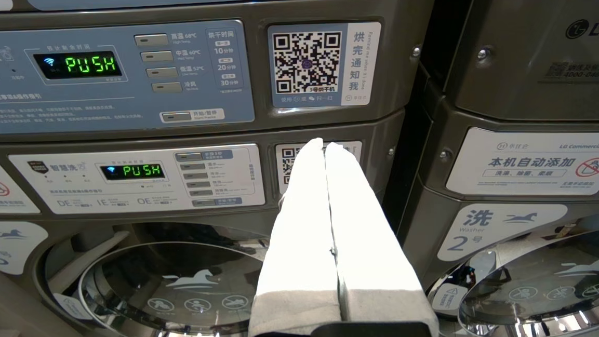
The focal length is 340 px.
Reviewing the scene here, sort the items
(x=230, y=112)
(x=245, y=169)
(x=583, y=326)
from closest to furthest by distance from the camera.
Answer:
(x=230, y=112), (x=245, y=169), (x=583, y=326)

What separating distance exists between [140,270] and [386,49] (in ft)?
1.79

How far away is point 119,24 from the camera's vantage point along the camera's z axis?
27.3 centimetres

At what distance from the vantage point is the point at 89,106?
0.33 metres

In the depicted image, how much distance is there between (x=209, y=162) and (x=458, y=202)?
1.102ft

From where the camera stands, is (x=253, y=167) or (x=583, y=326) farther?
(x=583, y=326)

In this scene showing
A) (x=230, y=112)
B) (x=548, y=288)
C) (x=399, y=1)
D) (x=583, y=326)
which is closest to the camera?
(x=399, y=1)

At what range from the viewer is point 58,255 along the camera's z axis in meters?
0.56

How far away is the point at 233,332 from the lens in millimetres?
753

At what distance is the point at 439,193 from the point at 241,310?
46.7cm

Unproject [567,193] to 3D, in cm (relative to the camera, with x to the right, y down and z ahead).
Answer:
(35.2, 3.3, 44.8)

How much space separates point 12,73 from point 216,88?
0.18m

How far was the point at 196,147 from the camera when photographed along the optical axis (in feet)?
1.21

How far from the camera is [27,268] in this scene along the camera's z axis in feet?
1.88

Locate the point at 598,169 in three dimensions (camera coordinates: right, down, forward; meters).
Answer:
(0.365, 0.002, 0.417)

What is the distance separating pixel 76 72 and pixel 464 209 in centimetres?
48.7

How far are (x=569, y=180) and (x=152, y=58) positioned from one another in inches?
19.70

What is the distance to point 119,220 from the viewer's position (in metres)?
0.45

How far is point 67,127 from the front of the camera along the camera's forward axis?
341 millimetres

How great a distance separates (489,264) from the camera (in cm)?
58.3

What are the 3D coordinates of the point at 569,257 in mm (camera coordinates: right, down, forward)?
(480, 159, 604)

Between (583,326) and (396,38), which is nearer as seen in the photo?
(396,38)

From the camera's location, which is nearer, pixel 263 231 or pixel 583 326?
pixel 263 231
